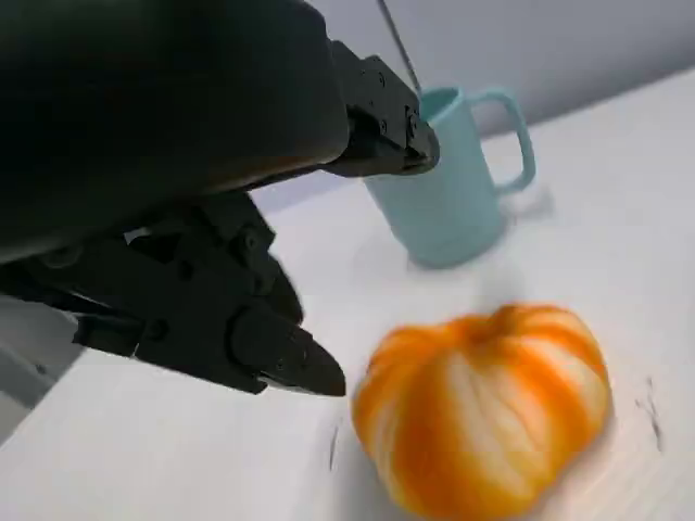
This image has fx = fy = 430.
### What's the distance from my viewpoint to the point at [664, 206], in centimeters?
About 24.9 cm.

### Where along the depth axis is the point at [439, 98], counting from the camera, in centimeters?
About 28.2 cm.

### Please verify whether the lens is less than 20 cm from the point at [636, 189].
No.

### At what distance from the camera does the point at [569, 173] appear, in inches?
About 12.7 in.

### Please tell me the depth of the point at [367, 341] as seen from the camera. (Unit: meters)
About 0.281 m.

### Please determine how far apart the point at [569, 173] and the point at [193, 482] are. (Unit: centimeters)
About 33.5 cm.

